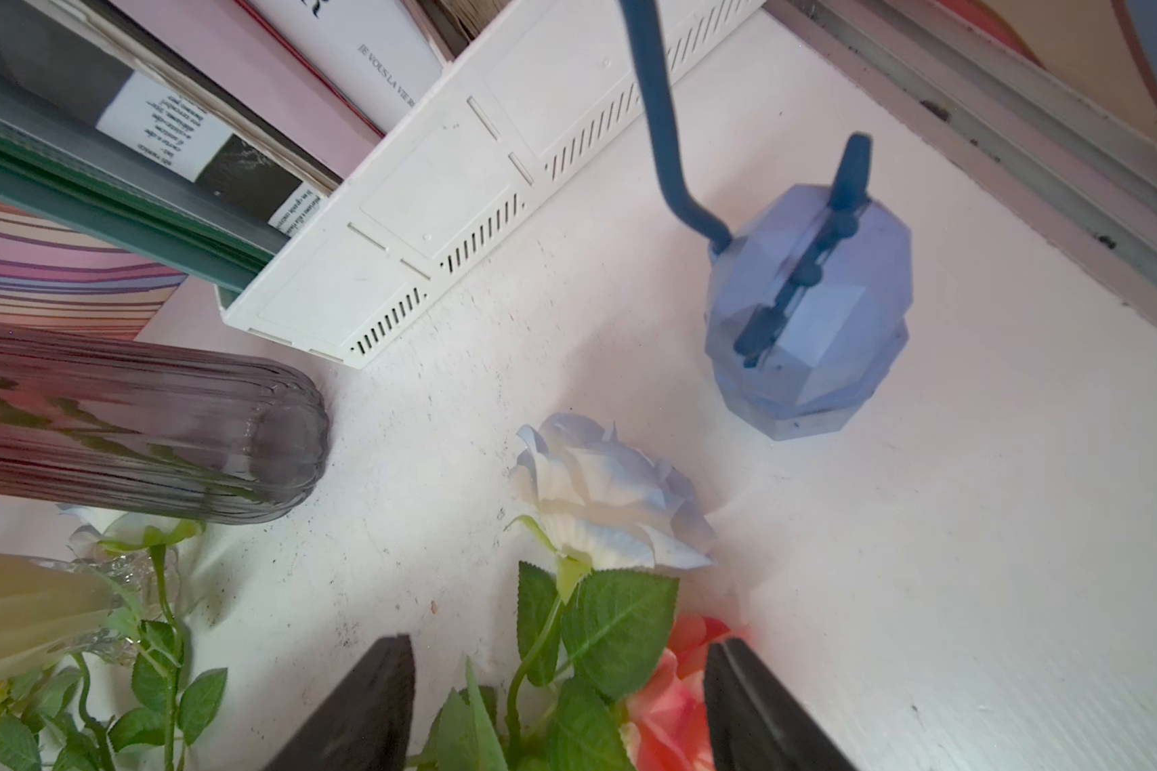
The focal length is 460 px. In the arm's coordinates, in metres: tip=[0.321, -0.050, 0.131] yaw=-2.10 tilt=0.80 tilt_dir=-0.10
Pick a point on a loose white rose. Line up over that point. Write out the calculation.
Loose white rose: pixel (607, 500)
Going straight down, the gripper lands at: (659, 607)
Offset right in the picture ≈ -0.015 m
Offset up in the picture ≈ 0.036 m
Picture right, in the arm's axes = (cos(yaw), sin(yaw)) = (cos(-2.10), sin(-2.10)) = (-0.505, -0.863)
Picture up, in the arm's axes = (-sin(yaw), cos(yaw)) = (0.863, -0.505)
Move = offset right × picture right + offset up × picture up = -0.015 × (-0.505, -0.863) + 0.036 × (0.863, -0.505) = (0.039, -0.005) m
Target = tip + move = (0.321, -0.050) + (0.039, -0.005) = (0.360, -0.055) m
Length of the move = √(0.039² + (-0.005)²) = 0.039 m
Lined up before moving (within 0.02 m)? 0.039 ≥ 0.02, so no
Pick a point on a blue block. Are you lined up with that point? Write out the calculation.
Blue block: pixel (808, 316)
Going straight down, the gripper lands at: (659, 607)
Offset right in the picture ≈ 0.054 m
Offset up in the picture ≈ 0.074 m
Picture right, in the arm's axes = (cos(yaw), sin(yaw)) = (cos(-2.10), sin(-2.10)) = (-0.505, -0.863)
Picture up, in the arm's axes = (-sin(yaw), cos(yaw)) = (0.863, -0.505)
Move = offset right × picture right + offset up × picture up = 0.054 × (-0.505, -0.863) + 0.074 × (0.863, -0.505) = (0.037, -0.084) m
Target = tip + move = (0.321, -0.050) + (0.037, -0.084) = (0.358, -0.134) m
Length of the move = √(0.037² + (-0.084)²) = 0.092 m
Lined up (within 0.02 m)? 0.092 ≥ 0.02, so no
